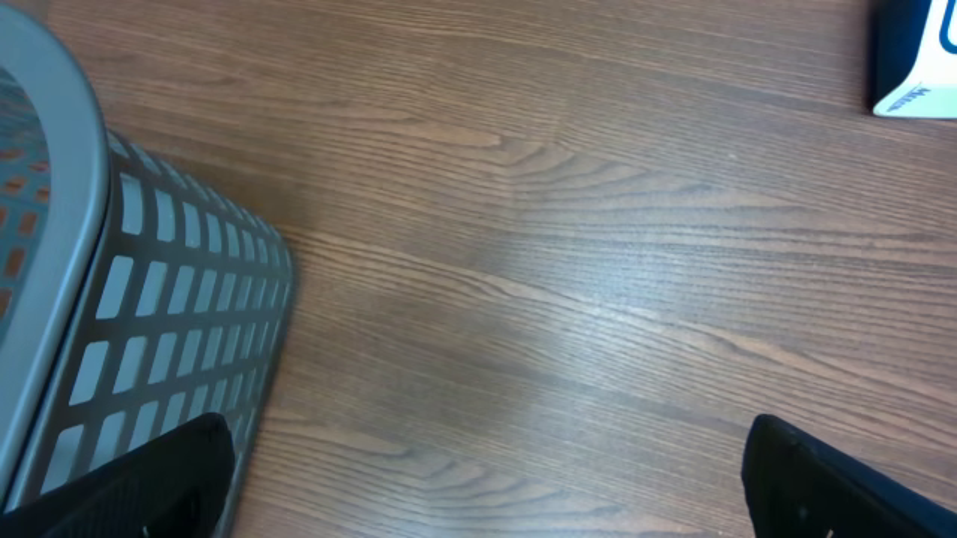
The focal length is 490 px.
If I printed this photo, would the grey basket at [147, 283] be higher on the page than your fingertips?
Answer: Yes.
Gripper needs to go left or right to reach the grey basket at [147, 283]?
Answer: left
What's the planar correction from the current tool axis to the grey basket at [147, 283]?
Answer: It's 151 mm to the left and 29 mm down in the gripper's frame.
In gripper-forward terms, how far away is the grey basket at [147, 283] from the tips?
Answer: 123 mm ahead.
